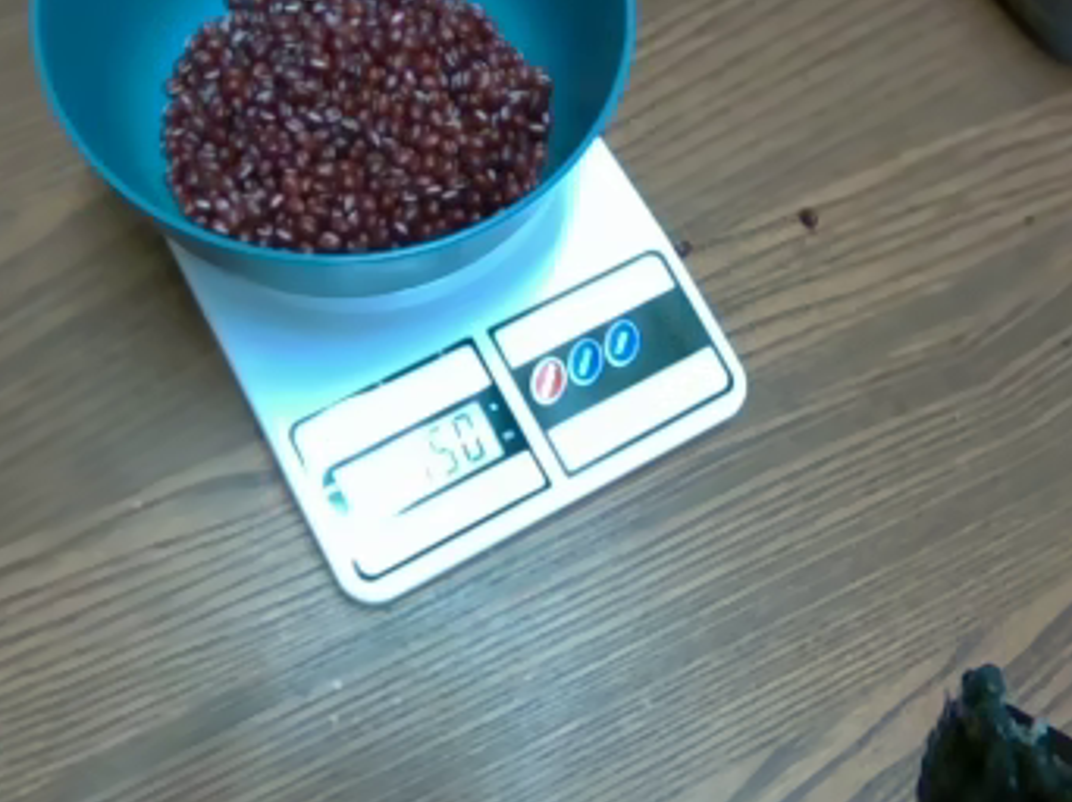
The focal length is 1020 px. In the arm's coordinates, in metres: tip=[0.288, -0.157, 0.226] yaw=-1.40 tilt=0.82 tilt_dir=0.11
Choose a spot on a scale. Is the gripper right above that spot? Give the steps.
Scale: at (471, 396)
Spot straight below the gripper: (405, 762)
Gap right in the image ≈ 0.017 m
Gap up in the image ≈ 0.113 m
Image right, in the arm's axes = (cos(yaw), sin(yaw)) = (cos(-1.40), sin(-1.40)) = (0.170, -0.985)
Image up, in the arm's axes = (-sin(yaw), cos(yaw)) = (0.985, 0.170)
Move = gap right · image right + gap up · image up = 0.017 · (0.170, -0.985) + 0.113 · (0.985, 0.170) = (0.114, 0.002) m
Target = tip + move = (0.288, -0.157) + (0.114, 0.002) = (0.402, -0.155) m
Length of the move = √(0.114² + 0.002²) = 0.114 m
Lined up (within 0.02 m)? 0.114 ≥ 0.02, so no
